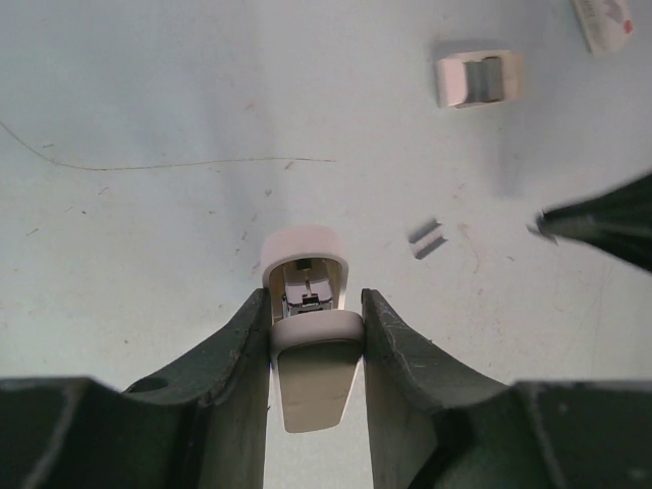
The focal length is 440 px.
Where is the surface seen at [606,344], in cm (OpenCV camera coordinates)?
(26.5, 9.5, 41.1)

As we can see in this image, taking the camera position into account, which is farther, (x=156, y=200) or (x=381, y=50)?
(x=381, y=50)

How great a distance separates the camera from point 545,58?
12.62 inches

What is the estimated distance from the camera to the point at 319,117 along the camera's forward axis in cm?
24.8

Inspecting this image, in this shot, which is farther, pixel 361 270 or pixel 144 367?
pixel 361 270

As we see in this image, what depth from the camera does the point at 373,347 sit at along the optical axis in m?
0.116

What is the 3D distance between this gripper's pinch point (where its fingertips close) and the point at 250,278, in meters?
0.102

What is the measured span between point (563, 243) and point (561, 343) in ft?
0.293

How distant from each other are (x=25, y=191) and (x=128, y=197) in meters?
0.042

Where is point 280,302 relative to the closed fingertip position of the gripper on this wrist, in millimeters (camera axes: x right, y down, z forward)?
(-12, 1, -6)

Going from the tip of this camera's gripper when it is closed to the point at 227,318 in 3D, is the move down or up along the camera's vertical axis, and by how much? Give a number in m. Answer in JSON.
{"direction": "down", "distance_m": 0.022}

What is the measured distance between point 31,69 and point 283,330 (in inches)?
6.45

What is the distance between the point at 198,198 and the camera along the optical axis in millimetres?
224

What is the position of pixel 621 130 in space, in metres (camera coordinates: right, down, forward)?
(0.254, -0.097, 0.374)

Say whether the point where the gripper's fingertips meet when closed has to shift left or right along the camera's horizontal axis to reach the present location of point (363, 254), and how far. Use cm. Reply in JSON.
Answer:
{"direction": "right", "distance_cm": 2.6}

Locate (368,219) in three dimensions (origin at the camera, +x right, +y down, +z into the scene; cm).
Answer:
(2.6, -1.5, 27.2)

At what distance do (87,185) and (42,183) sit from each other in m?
0.018

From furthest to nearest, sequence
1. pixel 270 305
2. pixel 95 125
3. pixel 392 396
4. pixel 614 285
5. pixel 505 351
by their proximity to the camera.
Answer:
pixel 614 285 > pixel 505 351 > pixel 95 125 > pixel 270 305 > pixel 392 396

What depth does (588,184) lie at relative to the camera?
0.364 metres

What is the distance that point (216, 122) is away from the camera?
0.731ft

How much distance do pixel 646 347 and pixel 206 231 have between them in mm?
460

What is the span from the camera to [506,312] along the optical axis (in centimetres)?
34.2

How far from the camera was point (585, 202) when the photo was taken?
26.1 centimetres

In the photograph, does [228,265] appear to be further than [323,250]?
Yes

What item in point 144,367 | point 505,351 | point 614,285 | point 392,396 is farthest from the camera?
point 614,285

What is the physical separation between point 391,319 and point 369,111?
0.587ft

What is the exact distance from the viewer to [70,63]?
0.191m
